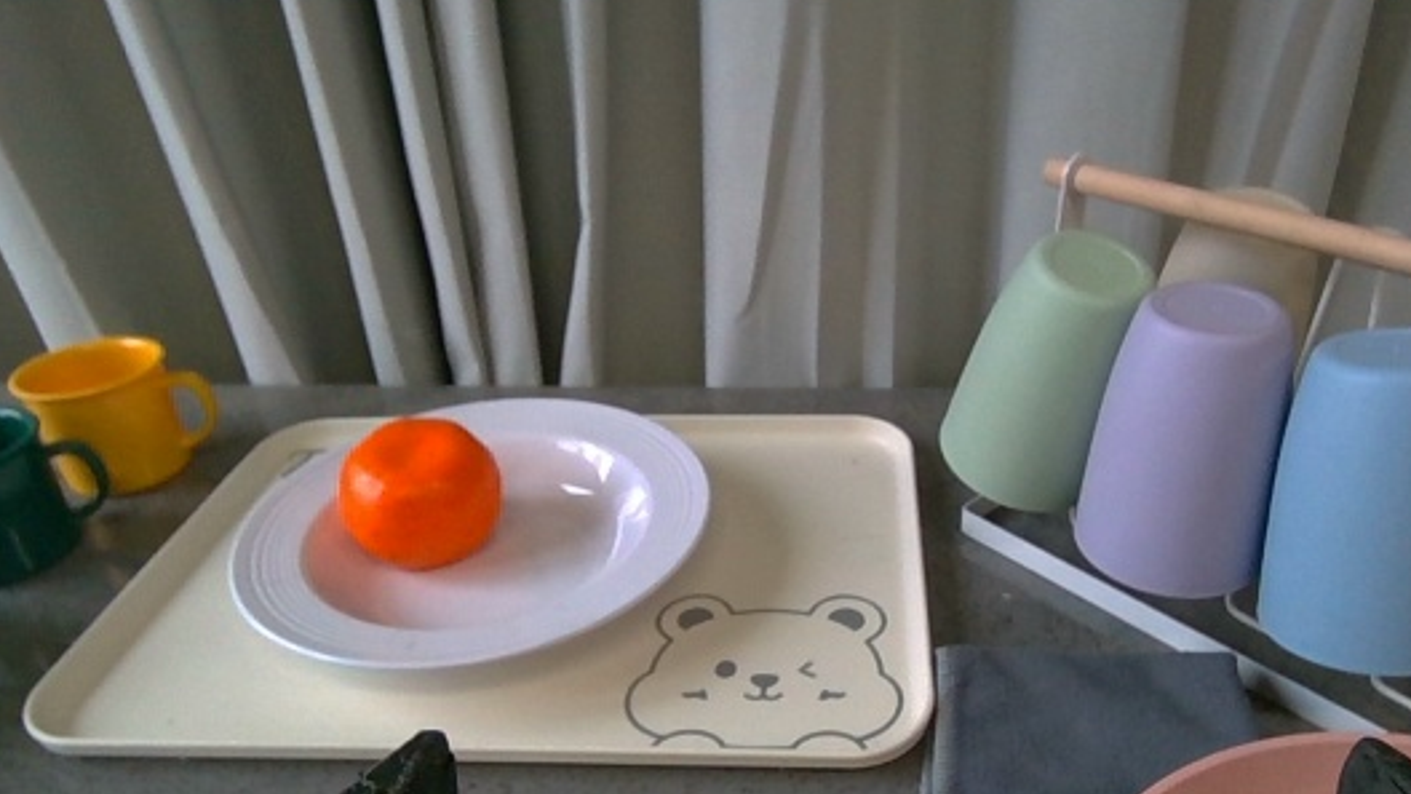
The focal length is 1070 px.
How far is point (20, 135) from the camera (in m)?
0.62
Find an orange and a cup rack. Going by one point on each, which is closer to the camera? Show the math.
Orange: at (420, 482), depth ≈ 48.6 cm
Cup rack: at (1334, 701), depth ≈ 42.8 cm
Compare the depths: 42.8 < 48.6
Closer: cup rack
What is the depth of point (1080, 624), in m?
0.48
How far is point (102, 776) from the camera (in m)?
0.42
